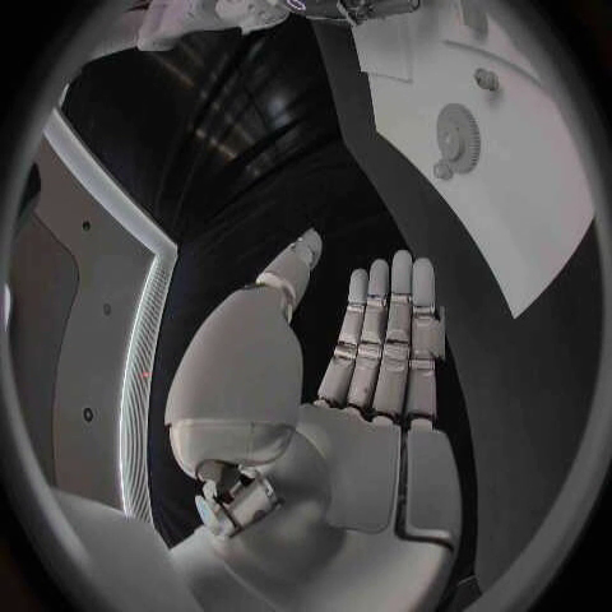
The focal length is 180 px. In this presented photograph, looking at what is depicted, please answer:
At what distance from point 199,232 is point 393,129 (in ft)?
6.294

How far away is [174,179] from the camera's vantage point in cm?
112.2

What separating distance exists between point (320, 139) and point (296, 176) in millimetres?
370

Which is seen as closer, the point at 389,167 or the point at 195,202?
the point at 389,167

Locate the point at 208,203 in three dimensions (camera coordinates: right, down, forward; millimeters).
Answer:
(-1008, -836, 1470)

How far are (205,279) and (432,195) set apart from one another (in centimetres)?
149.1

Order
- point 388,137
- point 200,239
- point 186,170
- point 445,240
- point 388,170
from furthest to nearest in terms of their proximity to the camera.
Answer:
1. point 200,239
2. point 186,170
3. point 388,170
4. point 388,137
5. point 445,240

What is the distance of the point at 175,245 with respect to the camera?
162.9 cm

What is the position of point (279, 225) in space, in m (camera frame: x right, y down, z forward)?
(-0.195, -0.452, 1.145)

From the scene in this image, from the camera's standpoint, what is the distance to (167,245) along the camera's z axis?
152.7 cm

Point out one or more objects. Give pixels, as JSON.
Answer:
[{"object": "board", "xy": [536, 217]}]

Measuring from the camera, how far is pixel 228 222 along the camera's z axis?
4.612 ft

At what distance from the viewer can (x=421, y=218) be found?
0.285 meters

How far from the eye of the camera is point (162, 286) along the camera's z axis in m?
1.439

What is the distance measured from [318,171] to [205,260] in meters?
1.123

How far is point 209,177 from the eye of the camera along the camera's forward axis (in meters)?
1.283

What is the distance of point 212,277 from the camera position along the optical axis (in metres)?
1.254

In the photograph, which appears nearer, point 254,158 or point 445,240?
point 445,240
